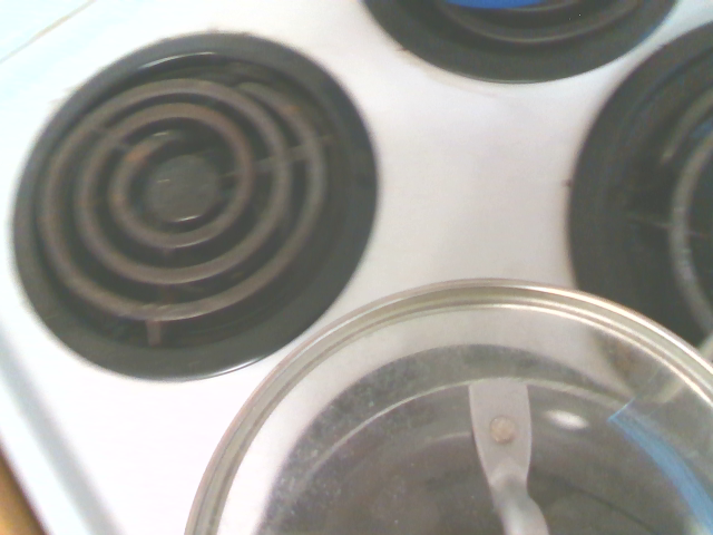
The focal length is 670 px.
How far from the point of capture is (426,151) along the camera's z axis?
332 millimetres

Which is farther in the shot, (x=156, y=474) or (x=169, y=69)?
(x=169, y=69)

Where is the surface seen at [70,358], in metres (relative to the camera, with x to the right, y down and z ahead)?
(-0.130, 0.044, 0.310)

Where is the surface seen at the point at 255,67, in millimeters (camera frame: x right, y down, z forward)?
(-52, -99, 348)

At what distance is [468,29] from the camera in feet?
1.13

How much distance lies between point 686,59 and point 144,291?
27.7 centimetres

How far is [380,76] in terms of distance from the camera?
1.135ft

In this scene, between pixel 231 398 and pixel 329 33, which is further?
pixel 329 33

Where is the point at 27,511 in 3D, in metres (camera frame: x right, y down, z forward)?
(-0.141, 0.107, 0.290)

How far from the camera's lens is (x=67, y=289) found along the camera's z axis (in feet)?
1.03

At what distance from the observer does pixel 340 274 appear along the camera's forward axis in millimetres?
311

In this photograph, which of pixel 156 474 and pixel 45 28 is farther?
pixel 45 28

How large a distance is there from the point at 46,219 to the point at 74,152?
37 millimetres

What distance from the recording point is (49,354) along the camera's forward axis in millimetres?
311

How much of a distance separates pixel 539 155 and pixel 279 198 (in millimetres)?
127

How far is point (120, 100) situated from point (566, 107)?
0.729 feet

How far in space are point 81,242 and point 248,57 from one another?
12.4cm

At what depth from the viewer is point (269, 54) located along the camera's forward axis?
0.35m

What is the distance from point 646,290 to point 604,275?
0.02 metres

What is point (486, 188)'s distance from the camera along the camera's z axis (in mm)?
324

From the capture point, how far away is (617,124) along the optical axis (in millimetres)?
321
